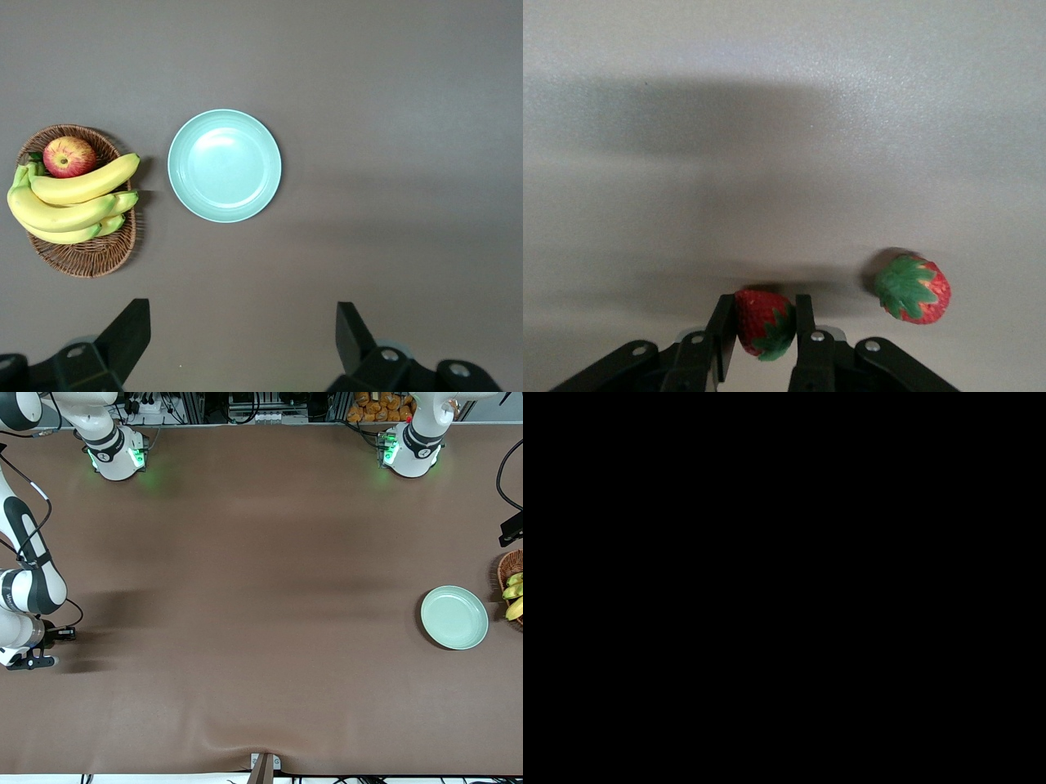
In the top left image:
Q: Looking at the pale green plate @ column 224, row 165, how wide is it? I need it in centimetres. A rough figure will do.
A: About 20 cm
